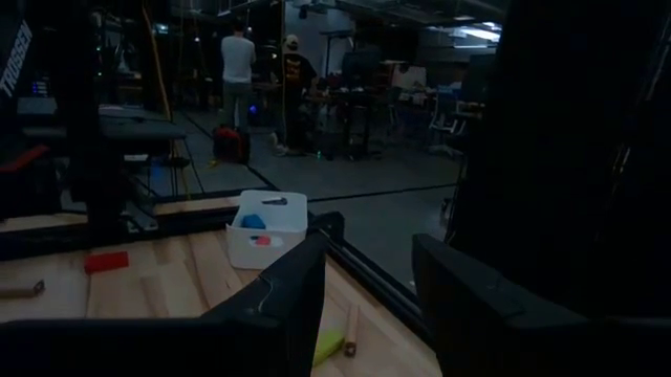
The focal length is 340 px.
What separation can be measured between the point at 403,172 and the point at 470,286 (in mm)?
4737

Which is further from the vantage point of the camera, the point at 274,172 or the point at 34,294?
the point at 274,172

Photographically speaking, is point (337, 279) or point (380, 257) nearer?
point (337, 279)

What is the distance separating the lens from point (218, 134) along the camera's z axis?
4054 mm

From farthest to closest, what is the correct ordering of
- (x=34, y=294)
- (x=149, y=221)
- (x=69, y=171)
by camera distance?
(x=149, y=221), (x=69, y=171), (x=34, y=294)

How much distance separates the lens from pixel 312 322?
0.274 ft

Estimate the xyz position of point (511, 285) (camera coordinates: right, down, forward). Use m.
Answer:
(0.036, 0.020, 0.071)

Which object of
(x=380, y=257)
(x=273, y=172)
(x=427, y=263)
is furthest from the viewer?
(x=273, y=172)

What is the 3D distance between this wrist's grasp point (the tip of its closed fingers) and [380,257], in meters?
2.420

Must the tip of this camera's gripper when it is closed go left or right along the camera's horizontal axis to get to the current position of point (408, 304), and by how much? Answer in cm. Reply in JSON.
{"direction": "right", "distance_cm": 9.6}

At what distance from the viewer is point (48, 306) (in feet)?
1.502

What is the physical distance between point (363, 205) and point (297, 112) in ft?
7.098

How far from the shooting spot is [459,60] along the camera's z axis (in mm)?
5437

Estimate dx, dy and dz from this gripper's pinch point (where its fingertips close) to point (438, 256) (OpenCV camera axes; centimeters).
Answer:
(1.5, -0.2, -2.2)

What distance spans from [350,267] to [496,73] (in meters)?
1.338

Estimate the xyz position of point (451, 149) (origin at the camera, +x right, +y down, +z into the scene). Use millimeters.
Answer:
(1853, -673, 5613)

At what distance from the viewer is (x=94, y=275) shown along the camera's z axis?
1.737 feet

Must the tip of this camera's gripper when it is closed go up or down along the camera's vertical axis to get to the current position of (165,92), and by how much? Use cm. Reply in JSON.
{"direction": "up", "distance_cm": 34.8}

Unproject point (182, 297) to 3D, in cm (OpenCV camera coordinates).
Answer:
(-23.2, 16.0, 50.3)

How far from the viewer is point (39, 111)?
0.828 m

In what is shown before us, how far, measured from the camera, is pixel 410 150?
5.842 m

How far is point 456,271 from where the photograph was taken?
77 millimetres

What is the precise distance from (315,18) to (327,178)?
2.824 m

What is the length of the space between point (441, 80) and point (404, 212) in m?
3.122

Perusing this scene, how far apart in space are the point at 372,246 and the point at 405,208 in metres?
0.961

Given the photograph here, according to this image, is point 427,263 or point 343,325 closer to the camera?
point 427,263

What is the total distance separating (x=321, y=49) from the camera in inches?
213.87
